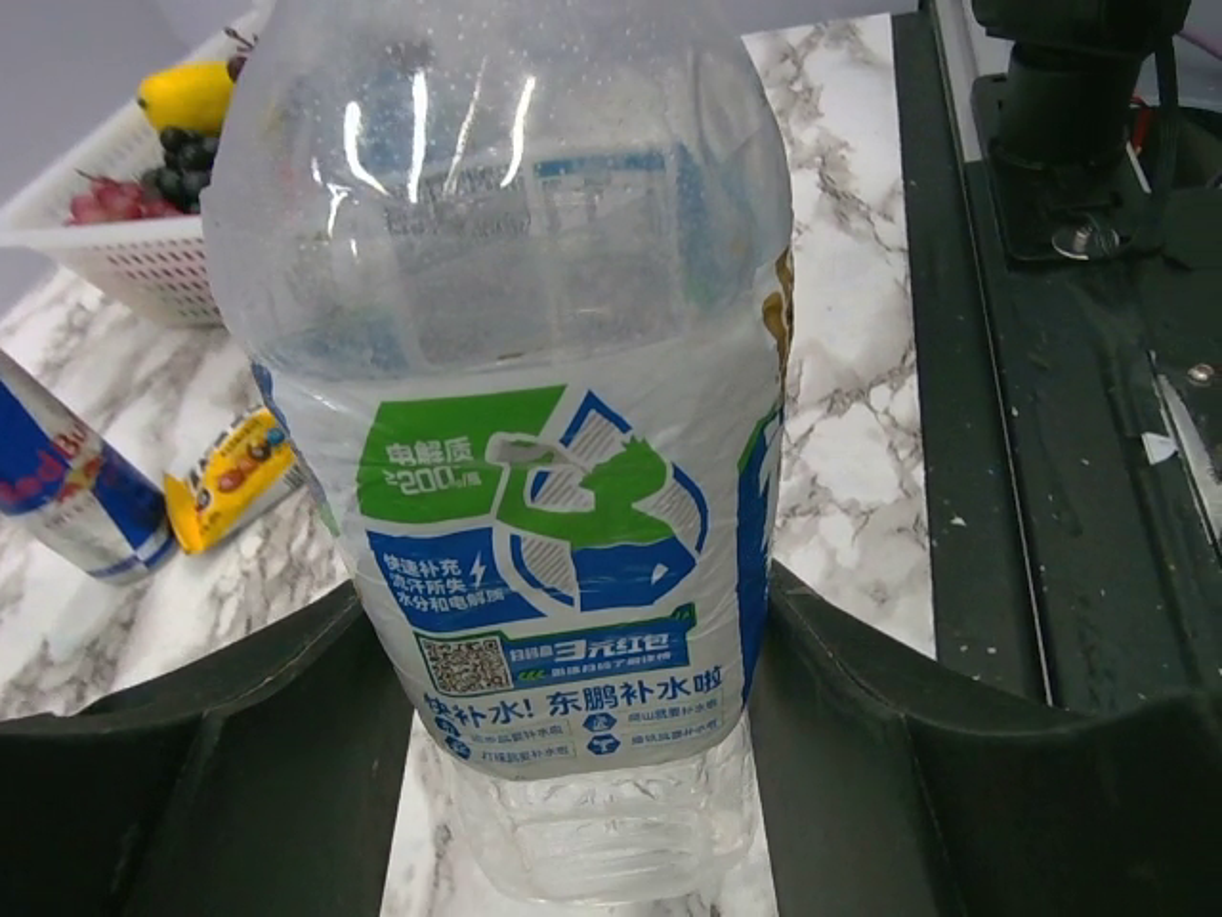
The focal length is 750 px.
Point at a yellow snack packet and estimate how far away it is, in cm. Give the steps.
Location: (249, 472)
Edge pixels: (206, 452), (254, 519)
Size in the image = sqrt((254 - 206)^2 + (519 - 452)^2) = 82 px
Physical size: about 4.2 cm
Distance from the camera = focal length * physical size / size in the image = 750 * 4.2 / 82 = 38.4 cm
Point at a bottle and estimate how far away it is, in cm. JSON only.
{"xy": [499, 220], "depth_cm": 6.7}
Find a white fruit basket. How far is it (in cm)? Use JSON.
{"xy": [146, 262], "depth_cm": 44.7}
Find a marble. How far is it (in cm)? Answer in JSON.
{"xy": [83, 639], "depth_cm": 37.0}
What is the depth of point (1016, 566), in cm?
29.4
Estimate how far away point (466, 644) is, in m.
0.092
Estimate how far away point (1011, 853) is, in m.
0.053
